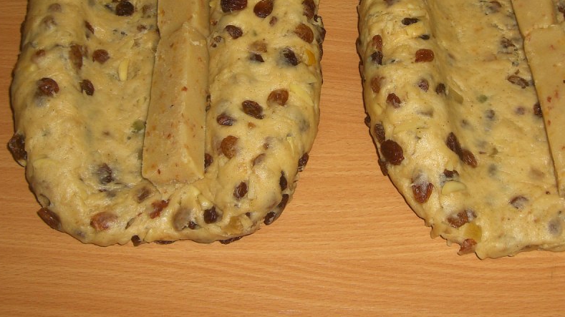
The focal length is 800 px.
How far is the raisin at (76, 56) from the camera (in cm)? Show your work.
Endpoints: (76, 43), (76, 69)
True span ≈ 1.8 cm
Apparent span = 69 − 43 = 26 px
Depth = focal length × true span ÷ apparent span = 800 × 1.8 ÷ 26 = 55.4 cm
